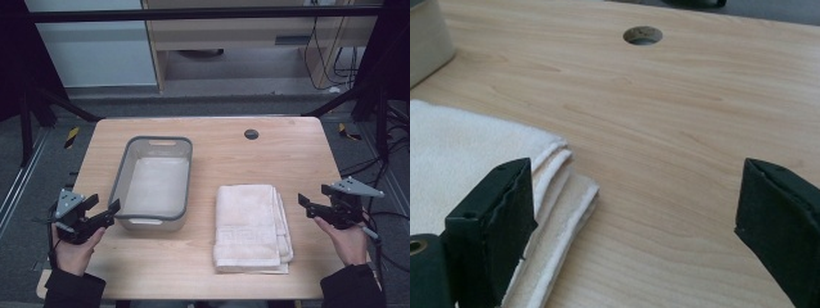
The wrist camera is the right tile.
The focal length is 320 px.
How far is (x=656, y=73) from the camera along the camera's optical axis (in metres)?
0.340

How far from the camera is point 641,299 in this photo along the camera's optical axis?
0.186 meters

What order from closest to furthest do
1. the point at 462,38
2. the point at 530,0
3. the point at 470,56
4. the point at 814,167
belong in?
the point at 814,167
the point at 470,56
the point at 462,38
the point at 530,0

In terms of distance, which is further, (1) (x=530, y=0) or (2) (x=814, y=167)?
(1) (x=530, y=0)

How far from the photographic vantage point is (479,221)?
0.064 metres

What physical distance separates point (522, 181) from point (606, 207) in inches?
5.77

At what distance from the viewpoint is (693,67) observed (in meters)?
0.343

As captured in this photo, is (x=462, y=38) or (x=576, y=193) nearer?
(x=576, y=193)

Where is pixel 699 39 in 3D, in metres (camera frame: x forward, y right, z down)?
(0.382, 0.101, -0.136)

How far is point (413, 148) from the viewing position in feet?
0.674

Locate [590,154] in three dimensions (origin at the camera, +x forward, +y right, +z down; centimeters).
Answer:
(26.5, -2.1, 0.0)

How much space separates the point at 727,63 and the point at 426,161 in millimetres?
301

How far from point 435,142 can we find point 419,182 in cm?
3.2

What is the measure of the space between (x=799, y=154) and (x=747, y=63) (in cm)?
13.2

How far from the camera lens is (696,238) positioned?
21.0cm

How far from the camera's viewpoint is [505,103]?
318 millimetres

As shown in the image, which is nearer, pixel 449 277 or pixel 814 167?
pixel 449 277

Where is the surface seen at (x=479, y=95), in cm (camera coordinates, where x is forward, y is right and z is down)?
(32.9, -14.2, -6.1)

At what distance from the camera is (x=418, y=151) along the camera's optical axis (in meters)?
0.204

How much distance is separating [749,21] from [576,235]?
358 mm

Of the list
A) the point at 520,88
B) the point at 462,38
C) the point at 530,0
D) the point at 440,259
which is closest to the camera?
the point at 440,259

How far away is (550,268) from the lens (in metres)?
0.178

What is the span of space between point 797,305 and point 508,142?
6.99 inches
